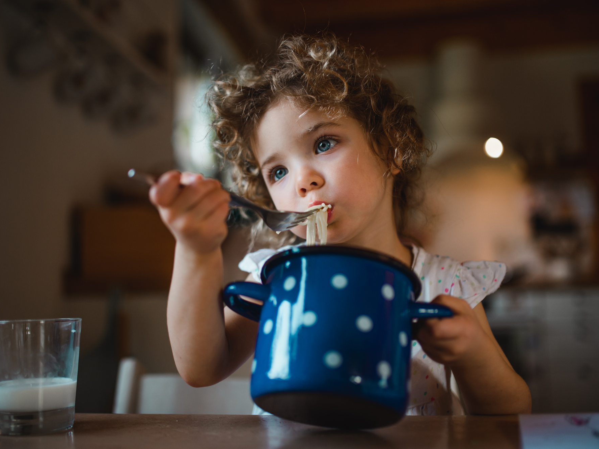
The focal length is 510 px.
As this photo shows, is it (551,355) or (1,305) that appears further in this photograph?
(551,355)

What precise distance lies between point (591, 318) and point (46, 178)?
11.2 feet

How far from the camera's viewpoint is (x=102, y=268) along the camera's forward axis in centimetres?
171

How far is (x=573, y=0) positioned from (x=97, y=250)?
4.30 m

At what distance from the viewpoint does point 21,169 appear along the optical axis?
1.46m

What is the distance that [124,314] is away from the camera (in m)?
1.62

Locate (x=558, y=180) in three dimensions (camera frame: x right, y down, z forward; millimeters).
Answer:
(2138, -359, 4250)

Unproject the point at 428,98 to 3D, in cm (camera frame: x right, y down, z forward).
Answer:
(119, -117, 476)

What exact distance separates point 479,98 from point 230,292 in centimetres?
431

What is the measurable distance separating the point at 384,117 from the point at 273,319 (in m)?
0.47

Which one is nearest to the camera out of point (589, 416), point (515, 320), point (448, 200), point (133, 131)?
point (589, 416)

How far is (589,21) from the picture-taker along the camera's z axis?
14.1 feet

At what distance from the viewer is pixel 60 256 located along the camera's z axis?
5.48 ft

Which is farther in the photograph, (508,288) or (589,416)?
(508,288)

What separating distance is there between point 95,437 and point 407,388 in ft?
0.82

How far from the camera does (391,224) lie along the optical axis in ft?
2.74

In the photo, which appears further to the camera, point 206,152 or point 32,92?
point 206,152

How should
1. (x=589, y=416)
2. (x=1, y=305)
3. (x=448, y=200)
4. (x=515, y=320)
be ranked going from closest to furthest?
(x=589, y=416) < (x=1, y=305) < (x=515, y=320) < (x=448, y=200)

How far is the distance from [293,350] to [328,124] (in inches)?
15.5

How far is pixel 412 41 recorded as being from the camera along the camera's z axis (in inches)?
183

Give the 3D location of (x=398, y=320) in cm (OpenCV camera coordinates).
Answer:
(7, 7, 38)

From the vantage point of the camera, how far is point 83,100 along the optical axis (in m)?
1.83

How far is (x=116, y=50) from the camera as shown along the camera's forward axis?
161 cm
